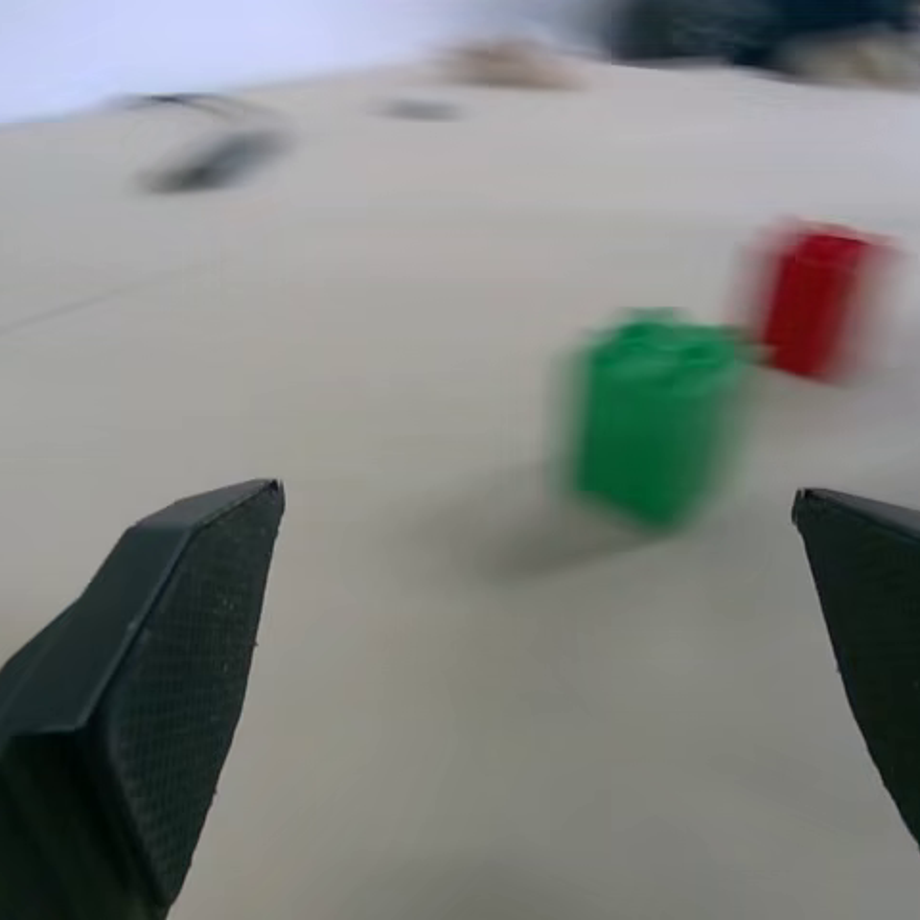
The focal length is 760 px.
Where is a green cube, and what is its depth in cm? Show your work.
Position in the image: (656, 382)
Edge pixels: (631, 514), (673, 313)
Apparent span = sqrt((673 - 631)**2 + (514 - 313)**2) = 205 px
Real span ~ 5.1 cm
Distance from the camera = focal length * real span / apparent span = 760 * 5.1 / 205 = 18.9 cm
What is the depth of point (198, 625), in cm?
7.3
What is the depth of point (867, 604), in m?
0.084
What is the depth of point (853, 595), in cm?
8.7
